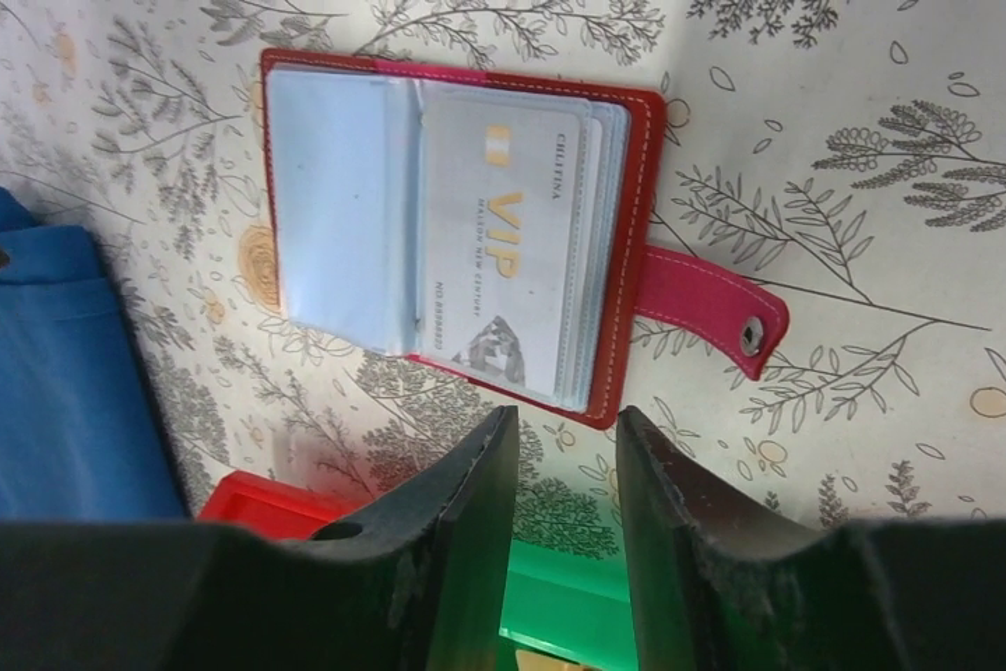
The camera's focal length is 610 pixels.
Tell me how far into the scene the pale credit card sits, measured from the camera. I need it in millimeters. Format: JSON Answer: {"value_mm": 182}
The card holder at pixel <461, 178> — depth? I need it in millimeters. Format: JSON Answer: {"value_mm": 192}
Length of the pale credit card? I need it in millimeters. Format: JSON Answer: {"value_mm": 88}
